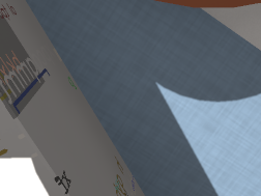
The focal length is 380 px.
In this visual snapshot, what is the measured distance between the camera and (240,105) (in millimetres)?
191

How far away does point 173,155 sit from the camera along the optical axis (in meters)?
0.20

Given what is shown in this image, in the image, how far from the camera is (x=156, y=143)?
0.20m

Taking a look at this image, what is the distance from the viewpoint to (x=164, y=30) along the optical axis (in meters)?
0.18

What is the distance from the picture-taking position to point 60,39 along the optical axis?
180 mm

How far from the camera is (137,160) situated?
0.20 metres

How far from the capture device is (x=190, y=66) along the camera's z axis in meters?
0.18

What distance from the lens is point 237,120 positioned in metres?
0.19

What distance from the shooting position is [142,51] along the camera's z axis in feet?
0.60
